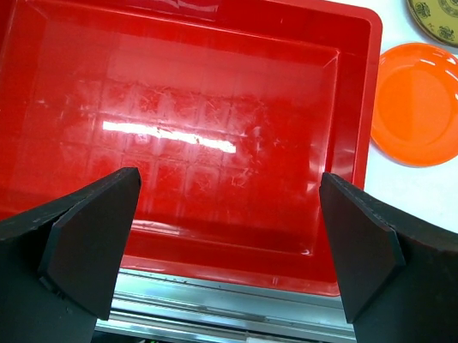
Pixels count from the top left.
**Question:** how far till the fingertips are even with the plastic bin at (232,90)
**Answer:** That'd be 215 mm.

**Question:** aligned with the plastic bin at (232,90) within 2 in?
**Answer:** no

